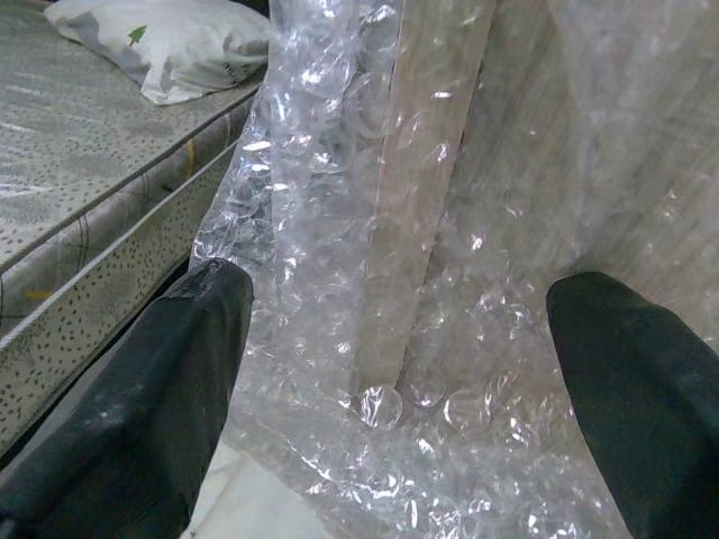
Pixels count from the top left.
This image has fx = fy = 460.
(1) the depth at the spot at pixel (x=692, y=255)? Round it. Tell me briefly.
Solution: I'd estimate 9 cm.
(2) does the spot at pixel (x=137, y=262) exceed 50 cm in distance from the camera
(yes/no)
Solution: yes
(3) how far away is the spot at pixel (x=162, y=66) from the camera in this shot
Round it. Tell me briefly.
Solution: Roughly 94 cm.
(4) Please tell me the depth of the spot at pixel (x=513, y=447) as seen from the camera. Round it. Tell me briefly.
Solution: 12 cm from the camera.
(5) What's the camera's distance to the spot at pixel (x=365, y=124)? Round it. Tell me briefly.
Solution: Close to 9 cm.
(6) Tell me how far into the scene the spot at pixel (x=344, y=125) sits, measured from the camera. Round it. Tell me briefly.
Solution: 10 cm or so.
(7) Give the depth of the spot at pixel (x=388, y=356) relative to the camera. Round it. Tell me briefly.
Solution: Roughly 11 cm from the viewpoint.
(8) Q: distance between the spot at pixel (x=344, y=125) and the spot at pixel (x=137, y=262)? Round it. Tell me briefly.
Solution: Best guess: 76 cm.
